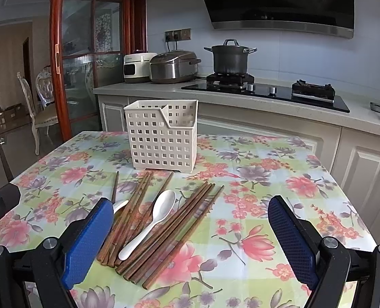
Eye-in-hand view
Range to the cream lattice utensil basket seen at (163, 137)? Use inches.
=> 17.1
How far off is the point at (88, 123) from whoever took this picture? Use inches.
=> 62.9
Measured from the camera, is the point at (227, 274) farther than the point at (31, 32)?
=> nope
